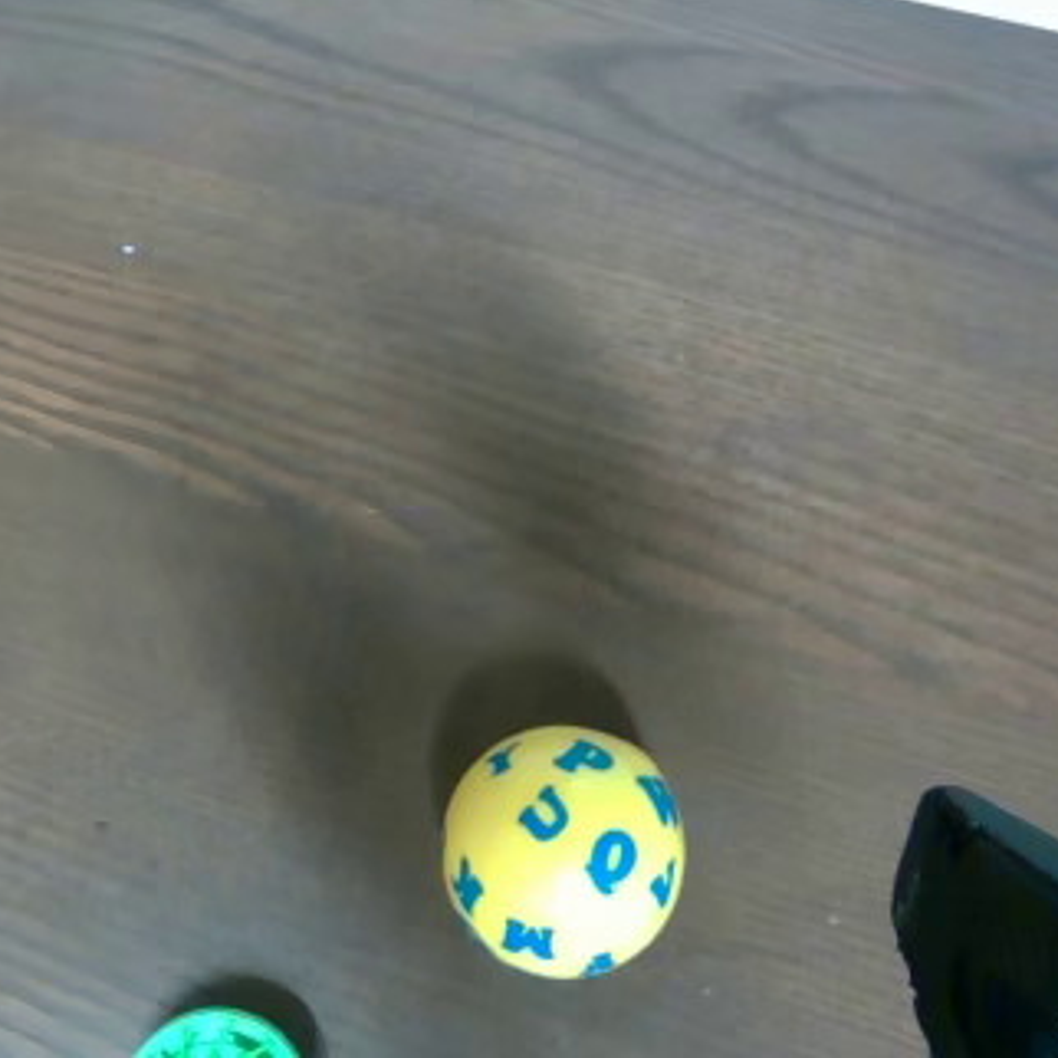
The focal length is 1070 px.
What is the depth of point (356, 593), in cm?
36.3
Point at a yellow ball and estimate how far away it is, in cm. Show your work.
Location: (560, 829)
Endpoints: (563, 727), (563, 977)
Size in the image = 977 - 727 = 250 px
True size ≈ 6.2 cm
Distance = focal length * true size / size in the image = 1070 * 6.2 / 250 = 26.5 cm
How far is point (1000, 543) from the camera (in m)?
0.380
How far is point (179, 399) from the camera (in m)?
0.397
